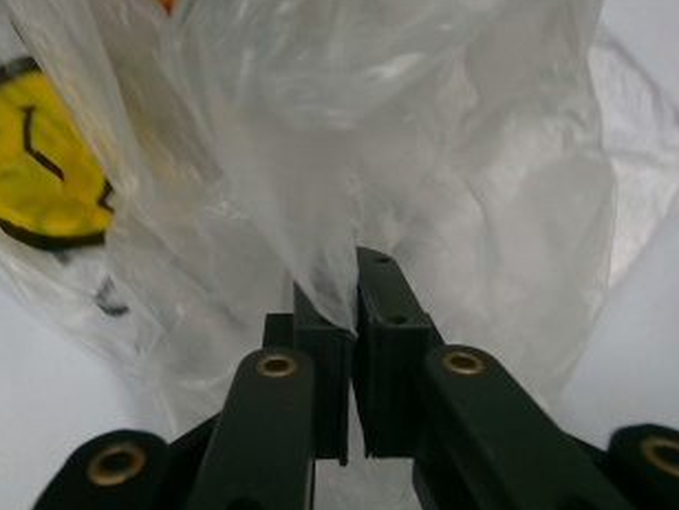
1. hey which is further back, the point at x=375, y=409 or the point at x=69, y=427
the point at x=69, y=427
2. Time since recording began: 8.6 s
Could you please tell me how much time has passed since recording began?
8.6 s
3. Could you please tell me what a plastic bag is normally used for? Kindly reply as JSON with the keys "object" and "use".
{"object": "plastic bag", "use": "carrying or storing items"}
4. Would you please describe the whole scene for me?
A crumpled, translucent whitish plastic bag fills much of the view, resting on a plain pale surface. A yellow printed design with black lines shows at the left. Black gripper jaws with brass-coloured rings at their joints reach in from the bottom.
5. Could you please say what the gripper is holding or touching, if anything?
A translucent plastic bag
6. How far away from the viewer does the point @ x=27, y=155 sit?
145mm
